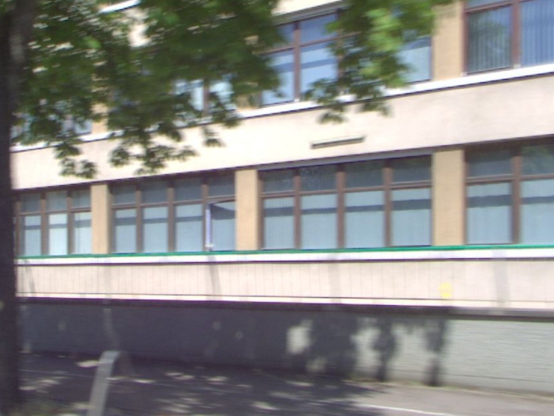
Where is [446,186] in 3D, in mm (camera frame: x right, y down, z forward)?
(4314, -483, 17300)

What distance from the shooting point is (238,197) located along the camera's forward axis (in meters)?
19.8

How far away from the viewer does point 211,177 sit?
2049 cm

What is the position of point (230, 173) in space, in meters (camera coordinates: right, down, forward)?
(-1.50, -1.05, 20.20)

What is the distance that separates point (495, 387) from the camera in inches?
308

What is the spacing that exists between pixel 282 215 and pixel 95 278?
23.4 ft

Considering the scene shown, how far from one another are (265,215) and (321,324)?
36.8ft

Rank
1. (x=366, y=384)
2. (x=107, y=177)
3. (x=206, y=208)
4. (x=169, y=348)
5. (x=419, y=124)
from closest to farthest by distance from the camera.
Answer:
1. (x=366, y=384)
2. (x=169, y=348)
3. (x=419, y=124)
4. (x=206, y=208)
5. (x=107, y=177)

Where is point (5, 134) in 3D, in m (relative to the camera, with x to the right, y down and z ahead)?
(-2.68, -0.70, 6.13)

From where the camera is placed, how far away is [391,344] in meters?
8.36

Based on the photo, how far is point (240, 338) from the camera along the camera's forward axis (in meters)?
9.25

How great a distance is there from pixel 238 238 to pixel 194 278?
6.30 feet

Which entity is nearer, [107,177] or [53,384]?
[53,384]

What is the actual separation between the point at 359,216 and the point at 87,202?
10.2 m

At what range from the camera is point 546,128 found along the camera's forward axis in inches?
646

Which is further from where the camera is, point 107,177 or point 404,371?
point 107,177

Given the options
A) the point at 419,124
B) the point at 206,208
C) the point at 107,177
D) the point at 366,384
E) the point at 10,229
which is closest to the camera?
the point at 10,229

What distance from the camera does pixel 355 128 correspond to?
1837 centimetres

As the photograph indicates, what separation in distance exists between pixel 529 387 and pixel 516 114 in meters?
10.4

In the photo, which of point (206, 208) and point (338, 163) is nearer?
point (338, 163)

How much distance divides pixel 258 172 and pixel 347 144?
9.53 ft

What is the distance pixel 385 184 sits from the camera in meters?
18.1

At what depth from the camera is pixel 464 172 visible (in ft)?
56.7
